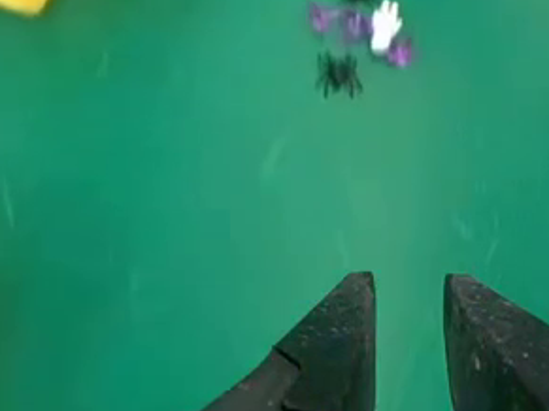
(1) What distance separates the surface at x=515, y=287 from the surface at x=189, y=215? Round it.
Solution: 19 centimeters.
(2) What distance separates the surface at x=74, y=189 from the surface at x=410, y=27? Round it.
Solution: 23 centimeters.
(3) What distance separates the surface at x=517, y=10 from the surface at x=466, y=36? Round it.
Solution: 5 centimeters.
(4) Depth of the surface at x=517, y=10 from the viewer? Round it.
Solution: 41 centimeters.
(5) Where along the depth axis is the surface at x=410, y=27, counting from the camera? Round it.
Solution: 40 centimeters.
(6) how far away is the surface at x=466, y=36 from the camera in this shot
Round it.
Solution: 40 centimeters.
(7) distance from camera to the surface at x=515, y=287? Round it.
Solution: 34 centimeters.
